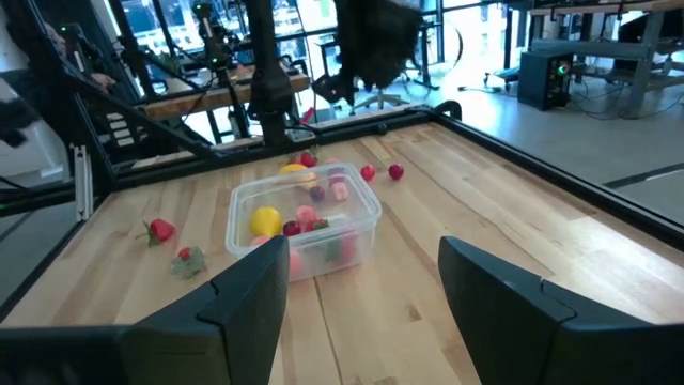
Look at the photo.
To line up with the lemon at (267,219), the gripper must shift left.
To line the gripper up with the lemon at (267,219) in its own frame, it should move 10.3 centimeters left and 13.0 centimeters down.
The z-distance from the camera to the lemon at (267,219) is 44.1 centimeters.
